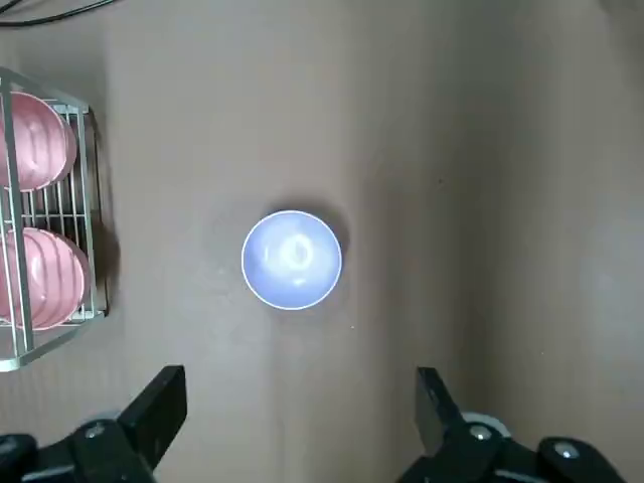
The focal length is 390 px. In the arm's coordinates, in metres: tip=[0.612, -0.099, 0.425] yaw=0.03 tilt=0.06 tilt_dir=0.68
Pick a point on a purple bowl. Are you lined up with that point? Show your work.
Purple bowl: at (292, 258)
Going straight down, the gripper lands at: (309, 256)
Error right in the image ≈ -0.025 m
Error up in the image ≈ -0.002 m
Image right, in the arm's axes = (cos(yaw), sin(yaw)) = (cos(0.03), sin(0.03)) = (1.000, 0.030)
Image up, in the arm's axes = (-sin(yaw), cos(yaw)) = (-0.030, 1.000)
Move = error right · image right + error up · image up = -0.025 · (1.000, 0.030) + (-0.002) · (-0.030, 1.000) = (-0.025, -0.003) m
Target = tip + move = (0.612, -0.099) + (-0.025, -0.003) = (0.587, -0.102) m
Distance to move = √((-0.025)² + (-0.003)²) = 0.025 m
Lined up (within 0.02 m)? 0.025 ≥ 0.02, so no
